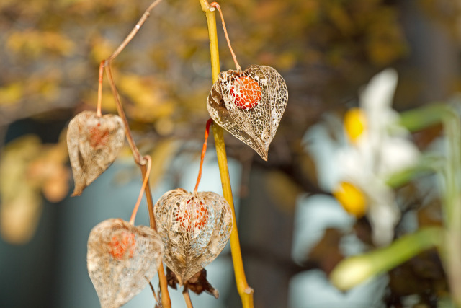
Q1. the dried physalis husk near (249, 104) how wide
Give it in centimetres.
A1. ~4.0 cm.

Q2. Grasp planning: width of the orange berry inside husk near (245, 92) in centimetres?
A2. ~1.5 cm.

